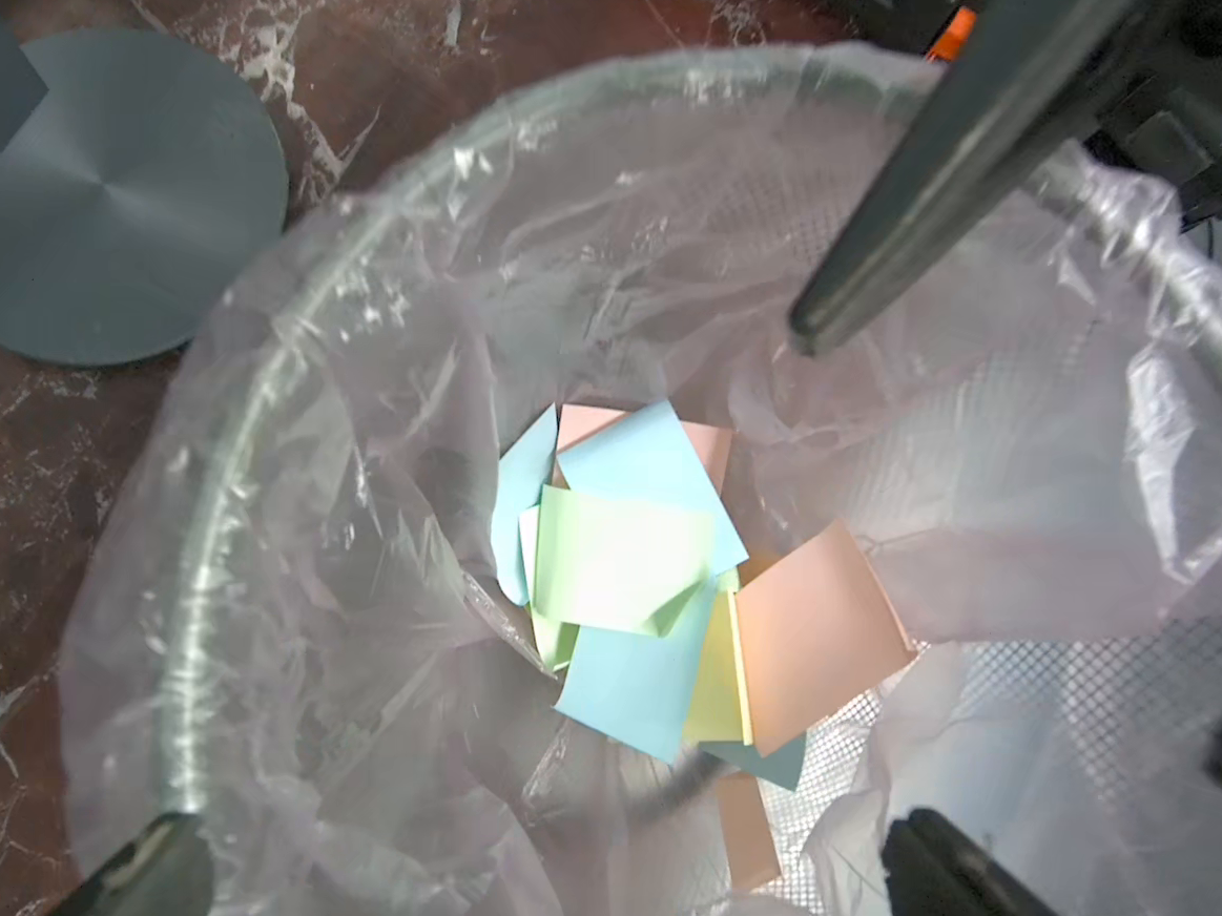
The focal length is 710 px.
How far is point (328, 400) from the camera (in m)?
0.142
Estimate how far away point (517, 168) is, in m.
0.145
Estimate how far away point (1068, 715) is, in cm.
19.5
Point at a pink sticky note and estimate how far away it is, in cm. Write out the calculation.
Pixel: (816, 619)
Edges: (746, 675), (881, 586)
Size in pixels = sqrt((881 - 746)^2 + (675 - 586)^2) = 162 px
Real size: about 5.8 cm
Depth = focal length * real size / size in pixels = 710 * 5.8 / 162 = 25.4 cm
